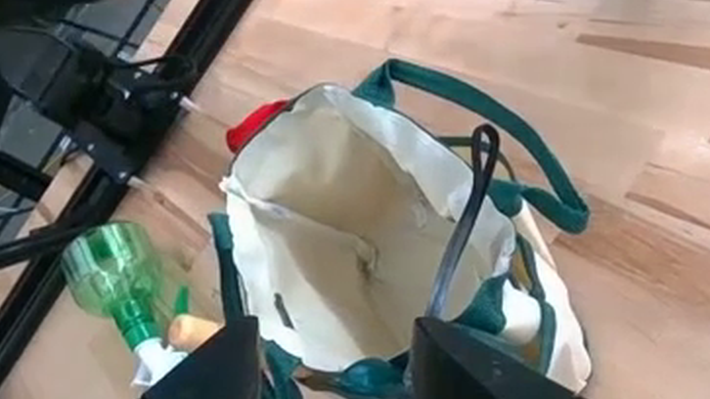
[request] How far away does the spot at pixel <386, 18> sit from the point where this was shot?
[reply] 60.0 cm
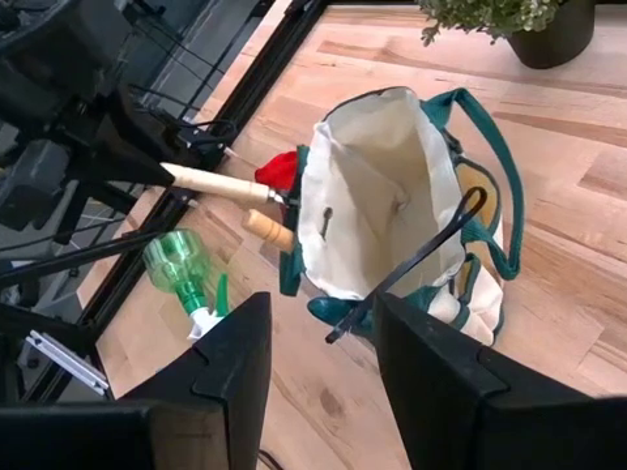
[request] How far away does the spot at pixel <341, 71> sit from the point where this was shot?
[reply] 64.5 cm
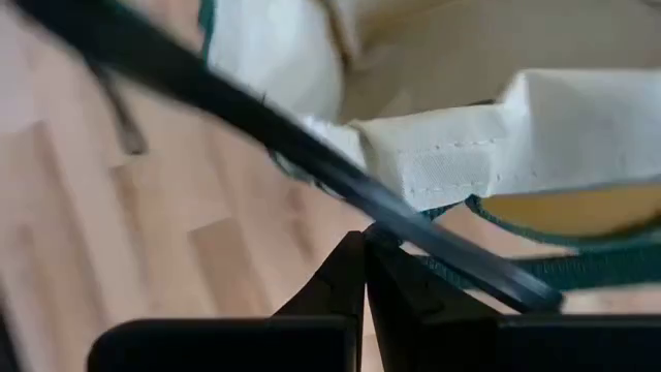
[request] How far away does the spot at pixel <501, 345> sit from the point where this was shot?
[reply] 3.6 cm
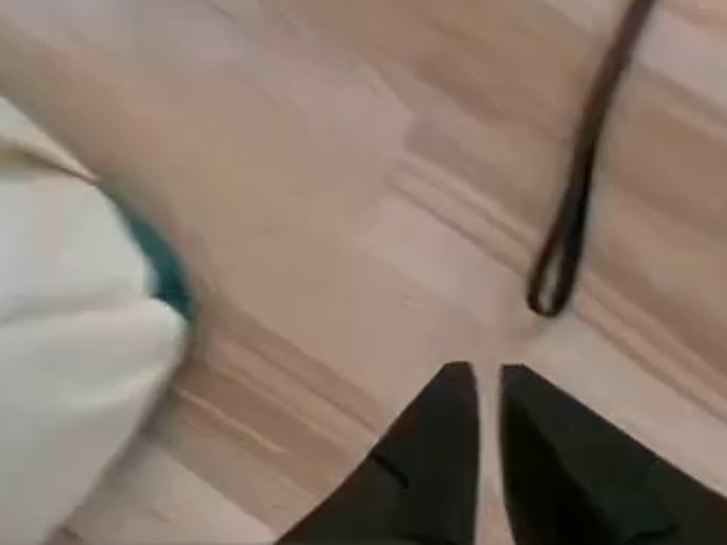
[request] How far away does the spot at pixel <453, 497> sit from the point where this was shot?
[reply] 6.5 cm
